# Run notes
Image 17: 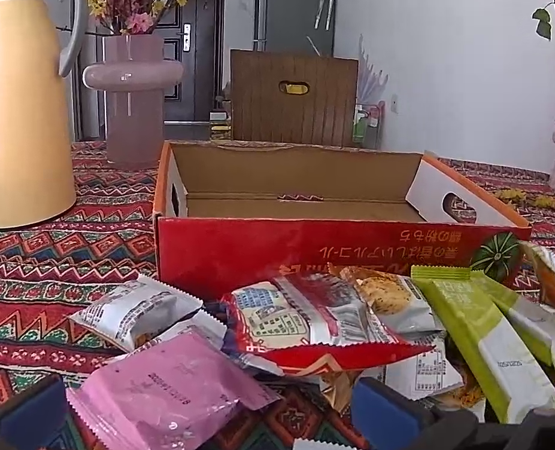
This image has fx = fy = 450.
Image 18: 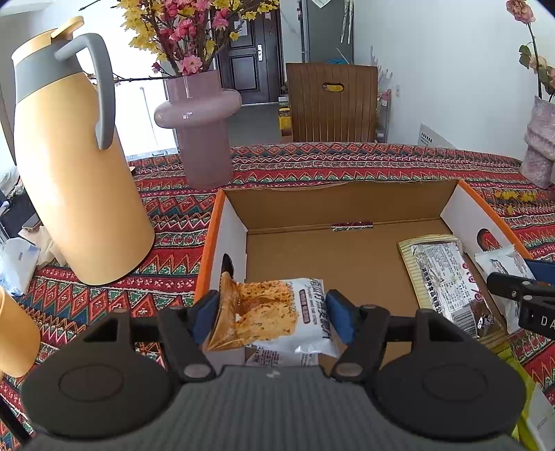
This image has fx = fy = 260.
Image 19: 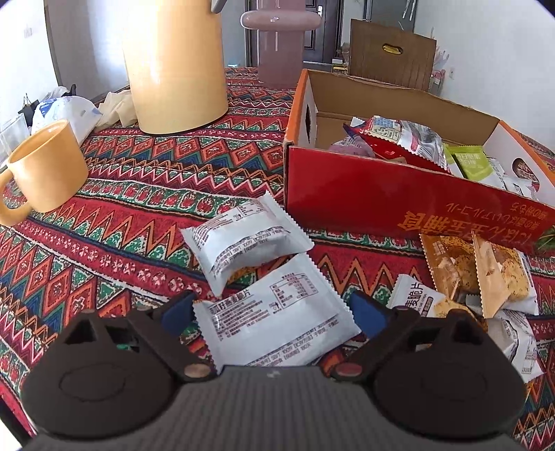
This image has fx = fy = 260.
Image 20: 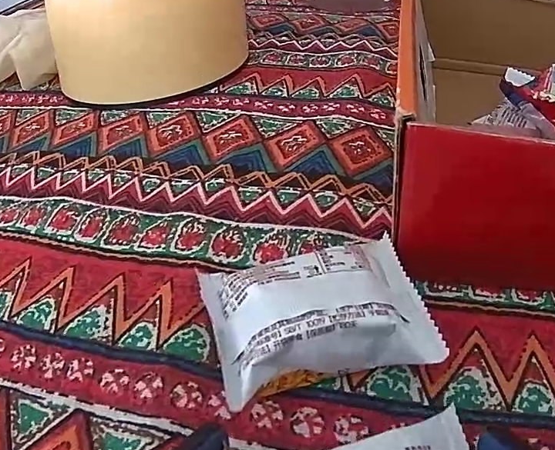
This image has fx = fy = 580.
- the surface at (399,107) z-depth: 18.4 centimeters
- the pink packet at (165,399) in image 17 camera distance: 18.9 centimeters
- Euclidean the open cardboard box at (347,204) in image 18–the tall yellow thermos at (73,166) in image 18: 31.7 centimeters
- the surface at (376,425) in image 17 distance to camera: 11.9 centimeters
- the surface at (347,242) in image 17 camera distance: 32.6 centimeters
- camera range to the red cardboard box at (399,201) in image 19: 16.0 centimeters
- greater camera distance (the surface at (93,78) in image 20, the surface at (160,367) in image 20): The surface at (93,78) in image 20
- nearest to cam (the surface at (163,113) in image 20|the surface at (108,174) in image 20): The surface at (108,174) in image 20
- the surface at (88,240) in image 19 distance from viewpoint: 18.7 centimeters
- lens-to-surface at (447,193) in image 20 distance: 19.1 centimeters
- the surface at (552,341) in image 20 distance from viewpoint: 19.1 centimeters
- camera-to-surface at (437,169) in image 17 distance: 52.6 centimeters
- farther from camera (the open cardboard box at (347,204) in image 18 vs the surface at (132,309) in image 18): The open cardboard box at (347,204) in image 18
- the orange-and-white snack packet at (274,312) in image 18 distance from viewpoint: 13.6 centimeters
